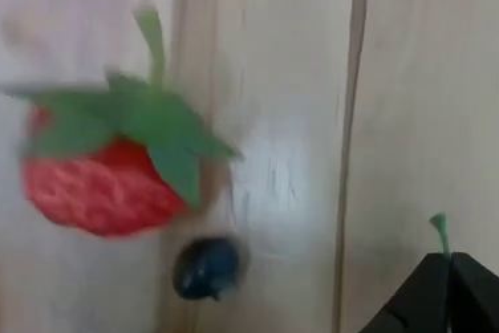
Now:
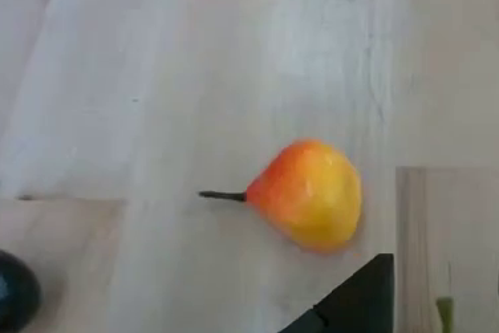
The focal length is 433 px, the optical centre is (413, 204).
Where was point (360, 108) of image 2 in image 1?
out of view
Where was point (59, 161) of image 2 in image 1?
out of view
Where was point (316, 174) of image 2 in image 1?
out of view
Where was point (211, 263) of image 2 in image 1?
out of view
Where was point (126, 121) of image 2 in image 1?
out of view
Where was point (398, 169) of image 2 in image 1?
out of view
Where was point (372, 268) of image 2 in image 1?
on the gripper
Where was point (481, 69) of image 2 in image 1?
out of view
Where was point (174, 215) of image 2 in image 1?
out of view
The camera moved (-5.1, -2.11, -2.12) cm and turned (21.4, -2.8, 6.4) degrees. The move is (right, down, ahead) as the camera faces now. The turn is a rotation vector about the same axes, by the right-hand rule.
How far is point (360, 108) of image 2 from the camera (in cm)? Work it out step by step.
Match in image 1: out of view, so can't triangulate
Depth by eye ≈ 15.6 cm
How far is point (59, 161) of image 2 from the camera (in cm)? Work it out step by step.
Match in image 1: out of view, so can't triangulate
Depth by eye ≈ 14.0 cm
